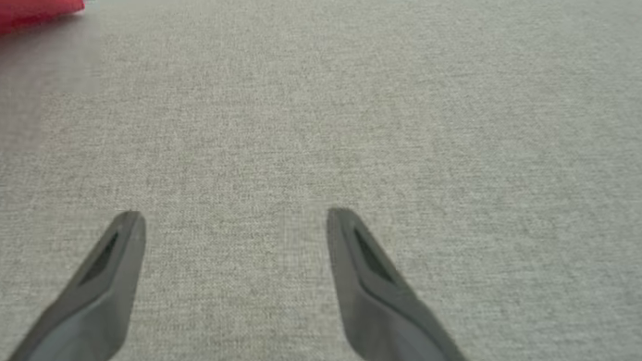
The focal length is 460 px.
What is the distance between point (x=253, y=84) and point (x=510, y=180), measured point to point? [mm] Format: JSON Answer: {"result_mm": 122}
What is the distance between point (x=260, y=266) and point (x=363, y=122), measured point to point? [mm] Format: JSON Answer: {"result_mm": 90}
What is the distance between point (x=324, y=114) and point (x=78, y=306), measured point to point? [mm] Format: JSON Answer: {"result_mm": 161}
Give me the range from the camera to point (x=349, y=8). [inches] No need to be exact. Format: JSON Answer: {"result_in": 12}
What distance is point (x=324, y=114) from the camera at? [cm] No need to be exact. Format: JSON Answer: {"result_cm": 22}
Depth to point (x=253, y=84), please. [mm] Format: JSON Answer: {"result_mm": 233}
